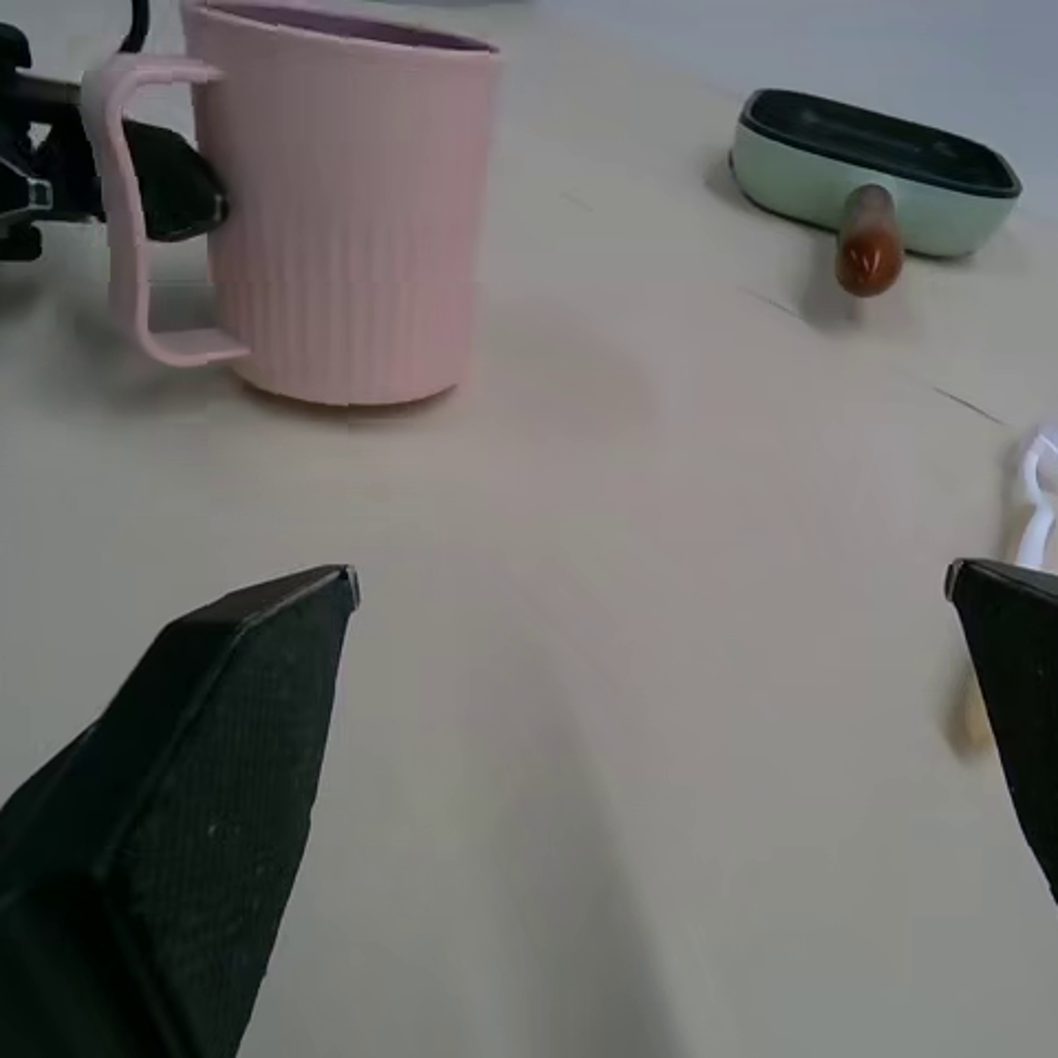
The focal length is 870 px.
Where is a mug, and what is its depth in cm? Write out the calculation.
Pixel: (344, 126)
Edges: (101, 184), (481, 220)
Size in pixels = √((481 − 101)² + (220 − 184)²) = 382 px
Real size ≈ 9.3 cm
Distance from the camera = focal length × real size ÷ size in pixels = 870 × 9.3 ÷ 382 = 21.2 cm
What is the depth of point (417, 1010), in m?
0.13
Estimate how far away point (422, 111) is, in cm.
20.9
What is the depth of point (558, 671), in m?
0.20
